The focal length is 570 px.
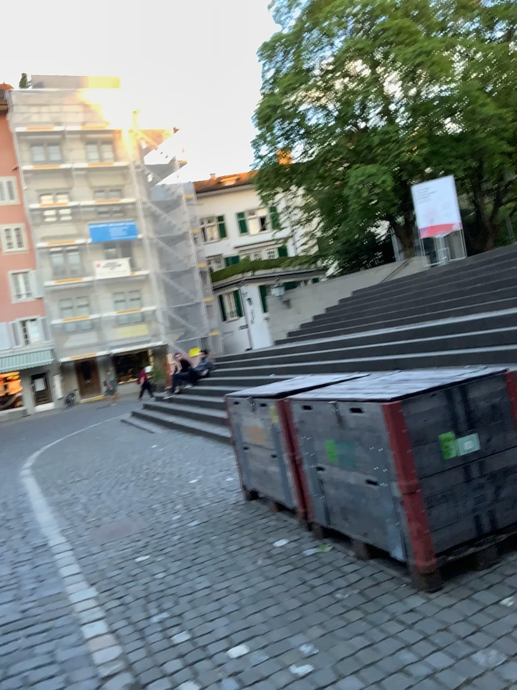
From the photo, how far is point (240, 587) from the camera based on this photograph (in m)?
3.21

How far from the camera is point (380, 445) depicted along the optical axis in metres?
2.97

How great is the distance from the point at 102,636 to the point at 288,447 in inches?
65.9

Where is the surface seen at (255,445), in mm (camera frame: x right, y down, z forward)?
(-12, 869, 4637)

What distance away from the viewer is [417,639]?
2371 mm

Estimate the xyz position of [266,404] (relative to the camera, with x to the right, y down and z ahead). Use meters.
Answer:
(0.07, 0.51, 4.36)

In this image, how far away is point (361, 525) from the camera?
10.9 feet

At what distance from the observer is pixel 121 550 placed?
4.28 meters

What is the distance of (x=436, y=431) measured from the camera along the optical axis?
113 inches

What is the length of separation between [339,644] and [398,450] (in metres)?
0.91

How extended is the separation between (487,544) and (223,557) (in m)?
1.64

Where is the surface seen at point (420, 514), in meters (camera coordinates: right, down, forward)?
(0.79, 0.86, 2.78)

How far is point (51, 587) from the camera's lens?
3.75 metres

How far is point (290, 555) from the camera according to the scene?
355cm

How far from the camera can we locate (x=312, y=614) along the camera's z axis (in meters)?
2.74
